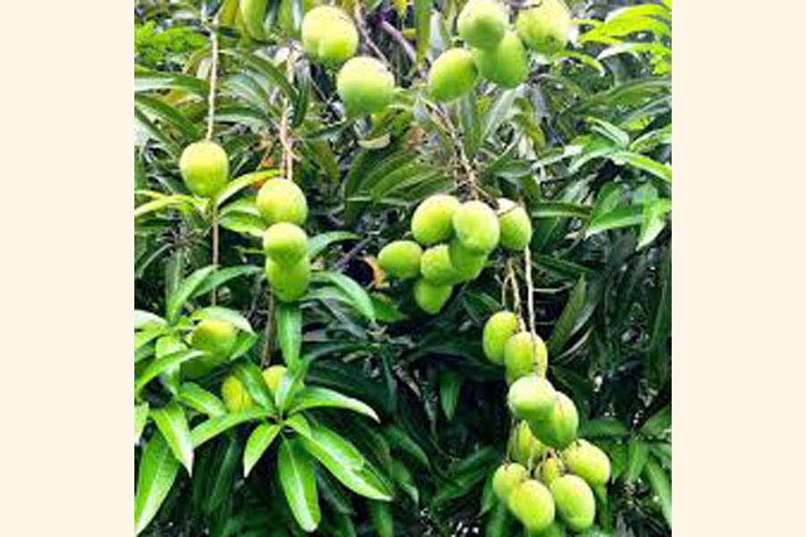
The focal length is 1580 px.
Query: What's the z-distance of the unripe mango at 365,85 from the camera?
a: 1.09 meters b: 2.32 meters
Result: b
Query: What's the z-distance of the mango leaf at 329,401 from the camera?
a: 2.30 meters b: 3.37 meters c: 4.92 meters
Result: a
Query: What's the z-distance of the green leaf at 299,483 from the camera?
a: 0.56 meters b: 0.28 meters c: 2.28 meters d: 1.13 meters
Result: c
